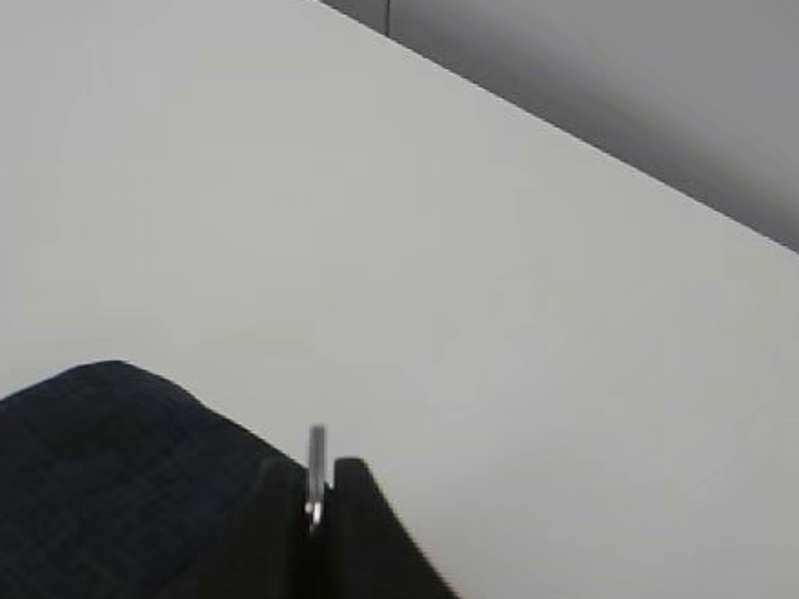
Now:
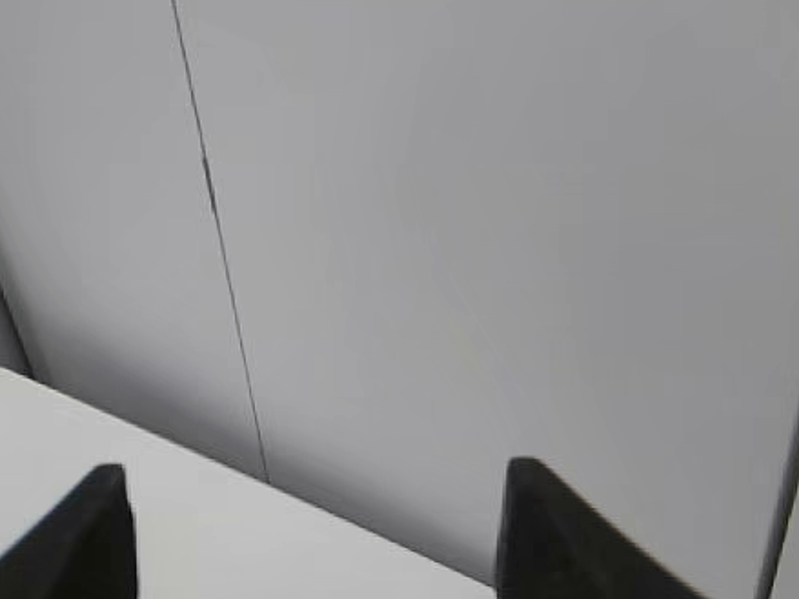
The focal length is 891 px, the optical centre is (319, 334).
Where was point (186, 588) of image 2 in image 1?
[266, 158]
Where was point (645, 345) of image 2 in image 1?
out of view
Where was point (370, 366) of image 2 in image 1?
out of view
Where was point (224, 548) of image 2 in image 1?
[323, 112]
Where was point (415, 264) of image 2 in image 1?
out of view
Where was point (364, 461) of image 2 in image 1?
[547, 5]
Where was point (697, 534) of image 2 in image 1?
out of view
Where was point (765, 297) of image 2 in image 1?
out of view
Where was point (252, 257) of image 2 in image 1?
out of view
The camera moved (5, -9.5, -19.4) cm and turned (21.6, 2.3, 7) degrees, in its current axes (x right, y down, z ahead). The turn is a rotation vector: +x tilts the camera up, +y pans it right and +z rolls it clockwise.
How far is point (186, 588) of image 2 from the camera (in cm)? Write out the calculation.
Same point in image 1: (266, 158)
Lens distortion: small
Corrected for the turn = (266, 158) rotated by (-21.6, -2.3, -7) degrees = (229, 507)
Parallax in y = 507 - 588 = -81 px
Pixels from centre = 507 - 334 = 173 px
Depth = (focal length * move down - pixels from centre * move ahead) / parallax = (891 * (-9.5) - 173 * (-19.4)) / (-81) = (-8464.5 - (-3356.2)) / (-81) = -5108.3 / (-81) = 63.1 cm
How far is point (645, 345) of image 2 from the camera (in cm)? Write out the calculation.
Same point in image 1: out of view, so can't triangulate
Estimated depth ~ 45.7 cm
